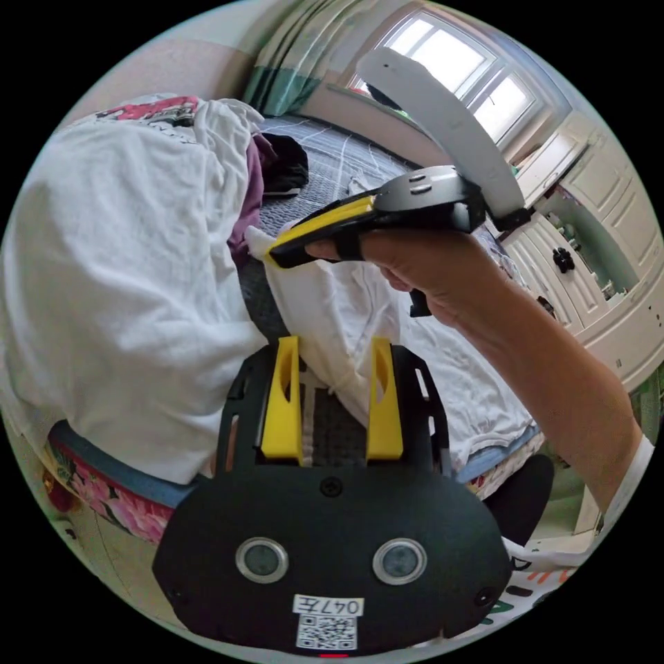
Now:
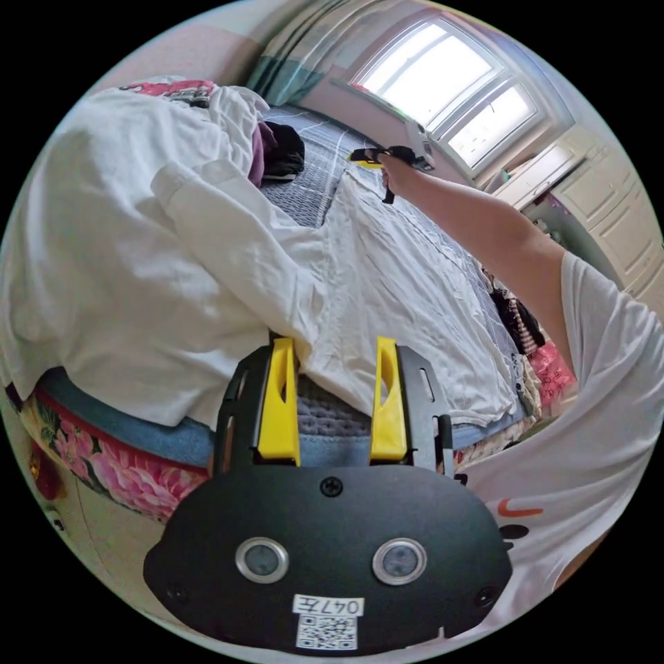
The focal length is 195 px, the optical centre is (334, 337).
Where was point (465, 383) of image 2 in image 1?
[488, 404]
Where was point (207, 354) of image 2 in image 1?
[210, 417]
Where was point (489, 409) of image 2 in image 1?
[512, 426]
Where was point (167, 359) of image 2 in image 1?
[170, 422]
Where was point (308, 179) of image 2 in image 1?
[314, 192]
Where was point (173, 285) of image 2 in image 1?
[163, 354]
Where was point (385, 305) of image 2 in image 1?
[404, 330]
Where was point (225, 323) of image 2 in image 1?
[227, 382]
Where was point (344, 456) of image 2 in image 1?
hidden
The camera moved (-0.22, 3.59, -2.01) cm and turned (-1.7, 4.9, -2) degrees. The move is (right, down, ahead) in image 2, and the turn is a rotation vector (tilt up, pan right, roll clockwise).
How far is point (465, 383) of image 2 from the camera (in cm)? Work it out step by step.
Same point in image 1: (488, 404)
Lens distortion: too large to triangulate
Estimated depth ≈ 34.6 cm
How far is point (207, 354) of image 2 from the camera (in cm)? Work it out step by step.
Same point in image 1: (210, 417)
Lens distortion: too large to triangulate
Estimated depth ≈ 12.7 cm
